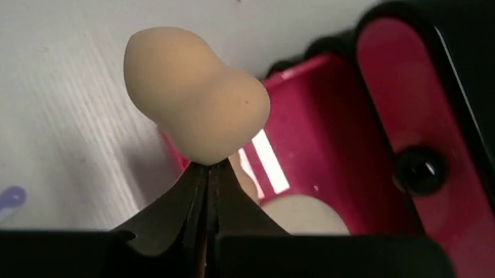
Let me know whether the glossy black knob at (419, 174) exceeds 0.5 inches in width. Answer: yes
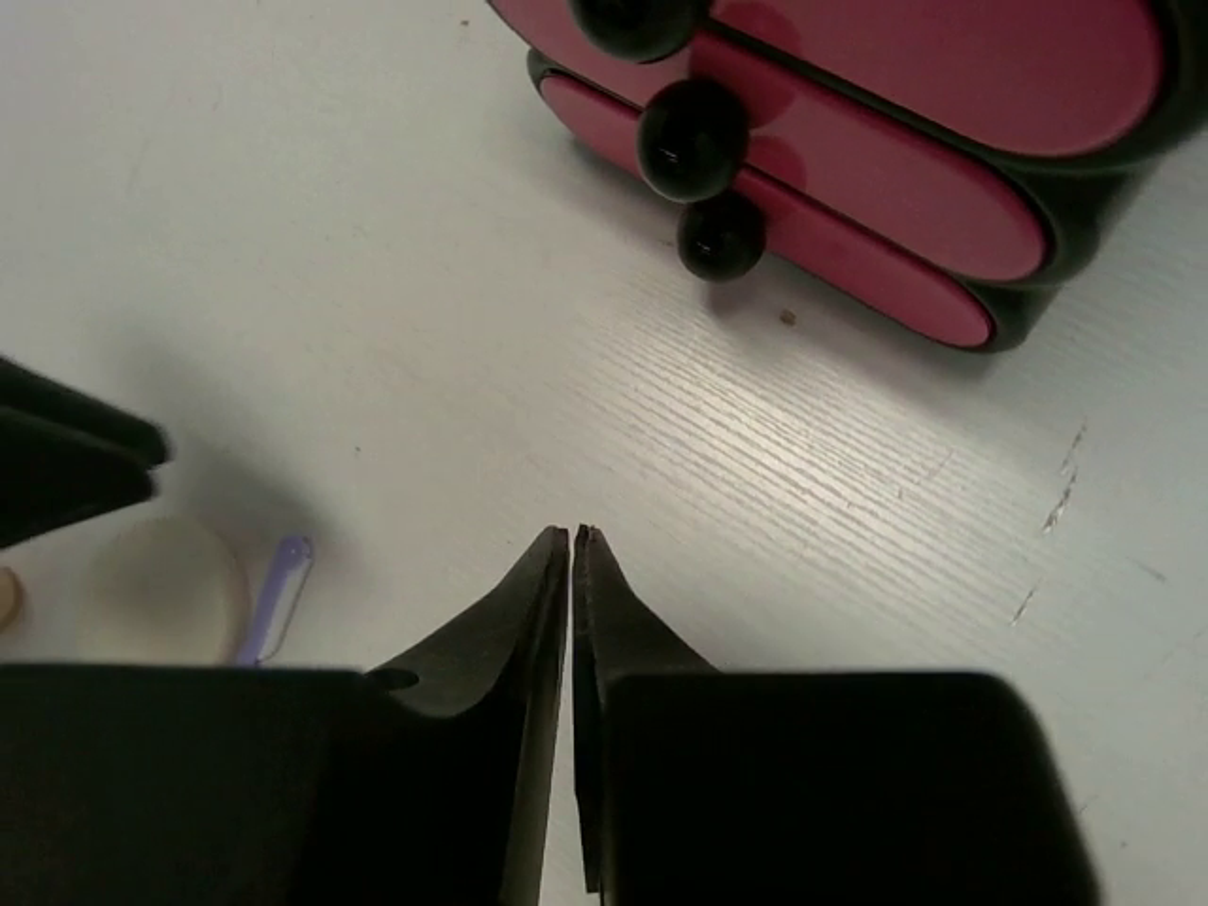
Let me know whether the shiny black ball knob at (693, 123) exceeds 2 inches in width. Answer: no
